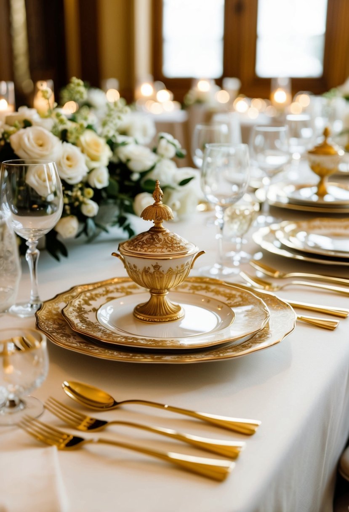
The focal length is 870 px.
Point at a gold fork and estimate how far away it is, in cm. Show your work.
Pixel: (168, 456)
Opposite edges: (18, 425), (230, 470)
Span in pixels = sqrt((230 - 18)^2 + (470 - 425)^2) = 217 px
Actual span ≈ 20.5 cm
Depth = focal length * actual span / span in pixels = 870 * 20.5 / 217 = 82.2 cm
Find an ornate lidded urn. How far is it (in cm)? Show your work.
Pixel: (157, 262)
Opposite edges: (156, 180), (158, 322)
Span in pixels = sqrt((158 - 156)^2 + (322 - 180)^2) = 142 px
Actual span ≈ 17.2 cm
Depth = focal length * actual span / span in pixels = 870 * 17.2 / 142 = 105.4 cm
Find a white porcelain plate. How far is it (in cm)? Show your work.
Pixel: (177, 334)
Opposite edges: (63, 315), (267, 315)
Span in pixels = 267 - 63 = 204 px
Actual span ≈ 24.9 cm
Depth = focal length * actual span / span in pixels = 870 * 24.9 / 204 = 106.2 cm
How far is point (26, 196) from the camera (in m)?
1.130
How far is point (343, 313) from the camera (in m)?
1.156
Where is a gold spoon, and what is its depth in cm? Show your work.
Pixel: (109, 403)
Opposite edges: (62, 386), (257, 428)
Span in pixels = sqrt((257 - 62)^2 + (428 - 386)^2) = 199 px
Actual span ≈ 20.5 cm
Depth = focal length * actual span / span in pixels = 870 * 20.5 / 199 = 89.6 cm
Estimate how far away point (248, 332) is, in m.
0.987
